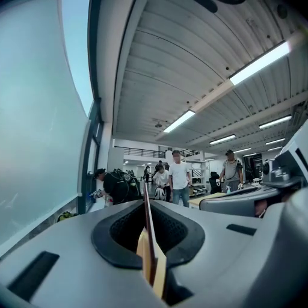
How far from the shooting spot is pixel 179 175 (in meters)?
2.18

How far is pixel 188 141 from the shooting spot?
4.60 metres

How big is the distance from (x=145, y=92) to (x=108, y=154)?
1739 mm

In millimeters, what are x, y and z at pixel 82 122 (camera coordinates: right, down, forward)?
(-1015, -465, 1038)

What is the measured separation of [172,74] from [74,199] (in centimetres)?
257.7

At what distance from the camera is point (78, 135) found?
986mm

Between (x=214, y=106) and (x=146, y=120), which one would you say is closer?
(x=214, y=106)

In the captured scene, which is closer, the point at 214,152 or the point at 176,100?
the point at 176,100

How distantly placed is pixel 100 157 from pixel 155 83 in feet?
6.84

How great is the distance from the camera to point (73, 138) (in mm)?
853

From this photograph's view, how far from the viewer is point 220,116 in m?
2.43

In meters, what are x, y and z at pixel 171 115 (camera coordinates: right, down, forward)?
(0.535, -1.127, 2.582)

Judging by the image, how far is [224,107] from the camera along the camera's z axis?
2048mm

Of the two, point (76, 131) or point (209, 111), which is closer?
point (76, 131)

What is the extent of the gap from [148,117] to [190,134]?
208.7 cm

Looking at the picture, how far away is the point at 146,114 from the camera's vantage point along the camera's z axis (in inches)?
99.70

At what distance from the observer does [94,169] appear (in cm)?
190.3
